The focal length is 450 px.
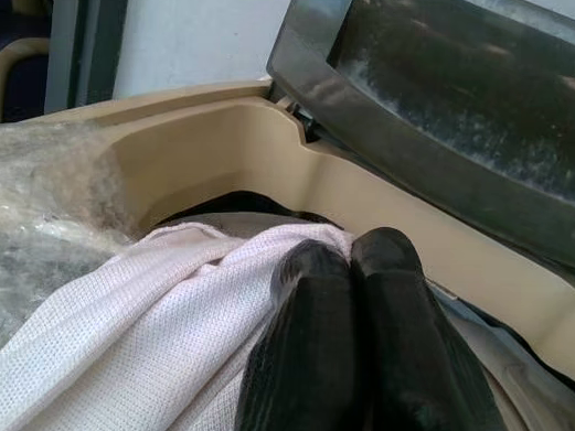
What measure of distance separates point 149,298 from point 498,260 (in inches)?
14.68

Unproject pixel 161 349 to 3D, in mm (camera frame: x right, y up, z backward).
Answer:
(-24, -26, -88)

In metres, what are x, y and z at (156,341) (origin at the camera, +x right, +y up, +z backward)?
(-0.026, -0.025, -0.089)

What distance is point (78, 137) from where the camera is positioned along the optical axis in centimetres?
25.8

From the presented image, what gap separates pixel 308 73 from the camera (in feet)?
1.387

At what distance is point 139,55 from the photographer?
73.8 centimetres

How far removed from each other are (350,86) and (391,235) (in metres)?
0.340

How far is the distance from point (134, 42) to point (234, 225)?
43.5cm

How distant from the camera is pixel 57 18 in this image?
0.699 meters

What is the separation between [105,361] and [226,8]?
2.131 feet

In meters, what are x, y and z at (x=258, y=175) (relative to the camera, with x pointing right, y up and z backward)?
(-0.028, 0.040, -0.455)

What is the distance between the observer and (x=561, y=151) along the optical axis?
0.364 m

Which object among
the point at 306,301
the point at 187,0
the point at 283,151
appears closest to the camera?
the point at 306,301

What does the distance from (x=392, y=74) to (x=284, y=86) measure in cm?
10.4

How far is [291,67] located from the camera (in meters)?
0.429

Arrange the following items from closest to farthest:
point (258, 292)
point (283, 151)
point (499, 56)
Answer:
point (258, 292) → point (499, 56) → point (283, 151)

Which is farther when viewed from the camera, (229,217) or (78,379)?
(229,217)

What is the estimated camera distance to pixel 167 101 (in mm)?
349

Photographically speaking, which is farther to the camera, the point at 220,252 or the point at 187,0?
the point at 187,0

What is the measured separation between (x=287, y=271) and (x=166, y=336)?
0.029 metres

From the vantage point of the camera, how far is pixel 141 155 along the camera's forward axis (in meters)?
0.324

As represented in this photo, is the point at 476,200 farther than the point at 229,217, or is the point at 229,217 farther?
the point at 229,217

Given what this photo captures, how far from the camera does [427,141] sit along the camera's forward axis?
0.392 metres
